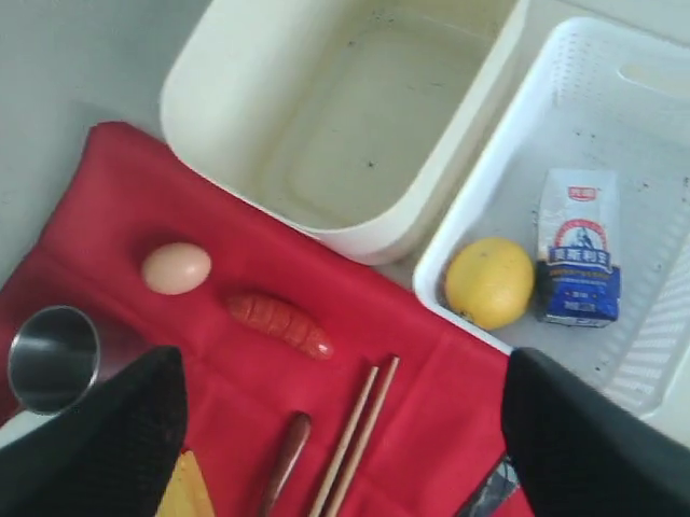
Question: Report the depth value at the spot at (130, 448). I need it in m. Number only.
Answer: 0.083

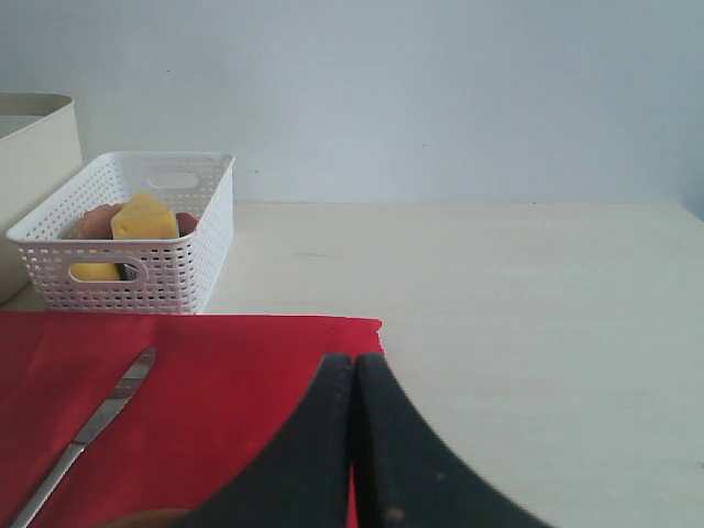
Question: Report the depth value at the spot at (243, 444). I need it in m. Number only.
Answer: 0.348

